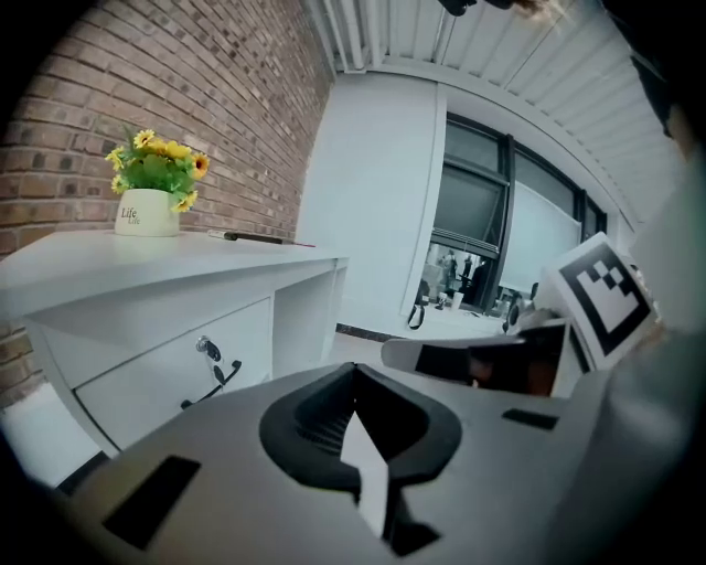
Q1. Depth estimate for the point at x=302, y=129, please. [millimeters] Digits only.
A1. 1014

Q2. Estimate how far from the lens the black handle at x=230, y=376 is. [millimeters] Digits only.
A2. 195

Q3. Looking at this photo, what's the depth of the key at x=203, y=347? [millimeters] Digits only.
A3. 158

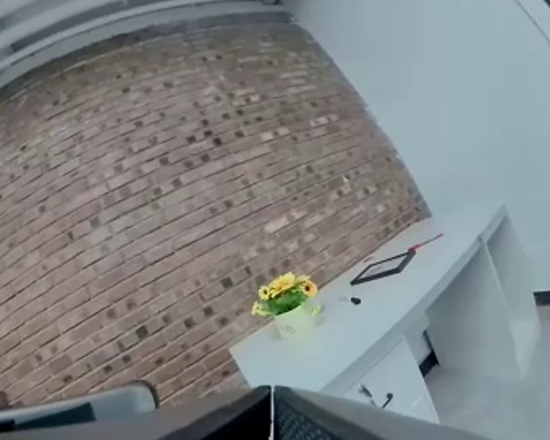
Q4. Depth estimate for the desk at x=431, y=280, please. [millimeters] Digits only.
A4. 513

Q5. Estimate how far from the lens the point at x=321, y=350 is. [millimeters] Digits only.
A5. 476

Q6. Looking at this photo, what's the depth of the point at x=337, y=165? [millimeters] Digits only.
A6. 1308

